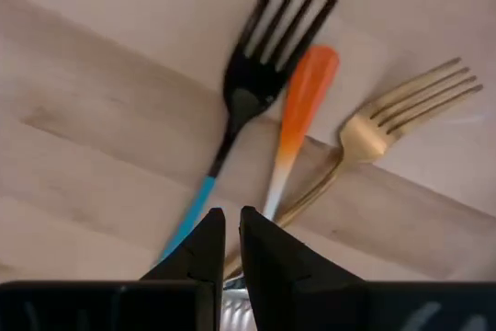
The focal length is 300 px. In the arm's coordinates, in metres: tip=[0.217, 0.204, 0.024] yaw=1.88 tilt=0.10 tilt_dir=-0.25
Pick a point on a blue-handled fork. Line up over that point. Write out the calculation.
Blue-handled fork: pixel (232, 119)
Going straight down, the gripper lands at: (233, 176)
Error right in the picture ≈ -0.001 m
Error up in the picture ≈ 0.028 m
Picture right, in the arm's axes = (cos(yaw), sin(yaw)) = (cos(1.88), sin(1.88)) = (-0.304, 0.953)
Picture up, in the arm's axes = (-sin(yaw), cos(yaw)) = (-0.953, -0.304)
Move = error right × picture right + error up × picture up = -0.001 × (-0.304, 0.953) + 0.028 × (-0.953, -0.304) = (-0.026, -0.009) m
Target = tip + move = (0.217, 0.204) + (-0.026, -0.009) = (0.191, 0.195) m
Distance to move = √((-0.026)² + (-0.009)²) = 0.028 m
Lined up already (within 0.02 m)? 0.028 ≥ 0.02, so no
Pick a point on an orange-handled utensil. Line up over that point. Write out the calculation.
Orange-handled utensil: pixel (298, 97)
Going straight down, the gripper lands at: (233, 176)
Error right in the picture ≈ 0.025 m
Error up in the picture ≈ 0.037 m
Picture right, in the arm's axes = (cos(yaw), sin(yaw)) = (cos(1.88), sin(1.88)) = (-0.304, 0.953)
Picture up, in the arm's axes = (-sin(yaw), cos(yaw)) = (-0.953, -0.304)
Move = error right × picture right + error up × picture up = 0.025 × (-0.304, 0.953) + 0.037 × (-0.953, -0.304) = (-0.043, 0.013) m
Target = tip + move = (0.217, 0.204) + (-0.043, 0.013) = (0.174, 0.217) m
Distance to move = √((-0.043)² + 0.013²) = 0.045 m
Lined up already (within 0.02 m)? 0.045 ≥ 0.02, so no
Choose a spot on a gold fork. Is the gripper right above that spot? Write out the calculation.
Gold fork: pixel (392, 116)
Going straight down, the gripper lands at: (233, 176)
Error right in the picture ≈ 0.065 m
Error up in the picture ≈ 0.030 m
Picture right, in the arm's axes = (cos(yaw), sin(yaw)) = (cos(1.88), sin(1.88)) = (-0.304, 0.953)
Picture up, in the arm's axes = (-sin(yaw), cos(yaw)) = (-0.953, -0.304)
Move = error right × picture right + error up × picture up = 0.065 × (-0.304, 0.953) + 0.030 × (-0.953, -0.304) = (-0.048, 0.053) m
Target = tip + move = (0.217, 0.204) + (-0.048, 0.053) = (0.169, 0.257) m
Distance to move = √((-0.048)² + 0.053²) = 0.072 m
Lined up (within 0.02 m)? 0.072 ≥ 0.02, so no
